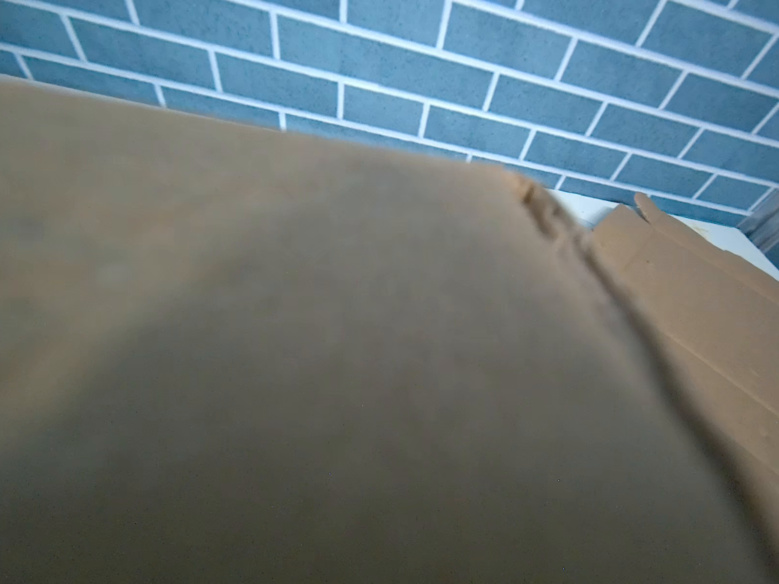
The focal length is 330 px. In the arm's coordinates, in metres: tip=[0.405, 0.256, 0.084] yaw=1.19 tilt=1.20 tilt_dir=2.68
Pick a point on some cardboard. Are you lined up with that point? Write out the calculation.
Cardboard: pixel (775, 361)
Spot straight below the gripper: (383, 537)
Error right in the picture ≈ 0.334 m
Error up in the picture ≈ 0.125 m
Picture right, in the arm's axes = (cos(yaw), sin(yaw)) = (cos(1.19), sin(1.19)) = (0.372, 0.928)
Picture up, in the arm's axes = (-sin(yaw), cos(yaw)) = (-0.928, 0.372)
Move = error right · picture right + error up · picture up = 0.334 · (0.372, 0.928) + 0.125 · (-0.928, 0.372) = (0.008, 0.356) m
Goal = tip + move = (0.405, 0.256) + (0.008, 0.356) = (0.413, 0.612) m
Length of the move = √(0.008² + 0.356²) = 0.356 m
Lined up (within 0.02 m)? 0.356 ≥ 0.02, so no
